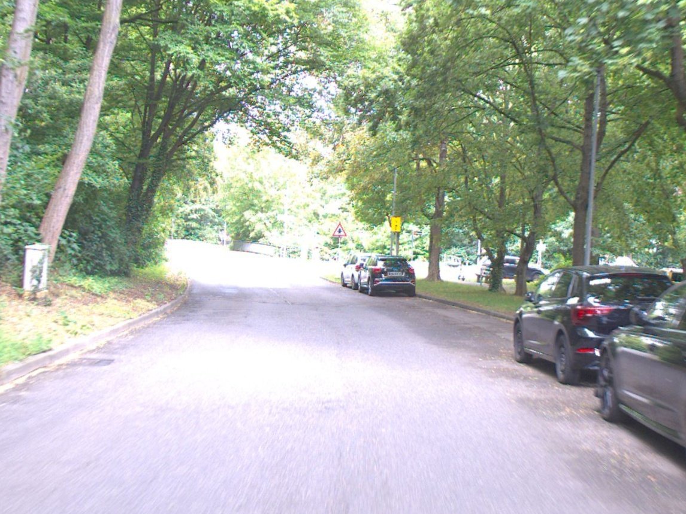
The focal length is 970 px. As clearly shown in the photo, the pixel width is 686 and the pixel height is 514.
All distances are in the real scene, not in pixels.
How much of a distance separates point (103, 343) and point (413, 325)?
25.6ft

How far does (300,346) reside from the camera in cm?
1693

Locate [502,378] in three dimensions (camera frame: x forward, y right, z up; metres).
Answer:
(12.39, 2.07, -1.50)

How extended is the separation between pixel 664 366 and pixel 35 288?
47.3ft

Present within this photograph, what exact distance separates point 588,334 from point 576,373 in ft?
1.85

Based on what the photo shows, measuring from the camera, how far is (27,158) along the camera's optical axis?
2367cm

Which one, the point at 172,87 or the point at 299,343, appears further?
the point at 172,87

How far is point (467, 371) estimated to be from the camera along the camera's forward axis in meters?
13.2

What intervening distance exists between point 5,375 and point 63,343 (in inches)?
131

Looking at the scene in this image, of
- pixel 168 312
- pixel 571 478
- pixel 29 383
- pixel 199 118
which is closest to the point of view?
pixel 571 478

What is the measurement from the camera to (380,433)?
854 cm

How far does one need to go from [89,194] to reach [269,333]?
707cm

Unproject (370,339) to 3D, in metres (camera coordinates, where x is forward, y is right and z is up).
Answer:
(18.46, 0.53, -1.50)

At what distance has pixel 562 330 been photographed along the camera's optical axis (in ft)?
40.5

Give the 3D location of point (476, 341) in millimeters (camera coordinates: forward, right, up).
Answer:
(17833, 2474, -1506)

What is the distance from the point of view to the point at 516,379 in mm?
12415

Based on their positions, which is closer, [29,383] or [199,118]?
[29,383]

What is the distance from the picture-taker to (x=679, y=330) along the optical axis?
7.49m

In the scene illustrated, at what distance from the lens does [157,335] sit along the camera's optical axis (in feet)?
60.4

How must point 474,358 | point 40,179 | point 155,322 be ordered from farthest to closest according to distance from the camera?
point 155,322 → point 40,179 → point 474,358

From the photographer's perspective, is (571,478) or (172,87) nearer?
(571,478)

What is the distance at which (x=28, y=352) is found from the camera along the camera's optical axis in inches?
504

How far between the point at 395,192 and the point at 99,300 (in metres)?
28.8
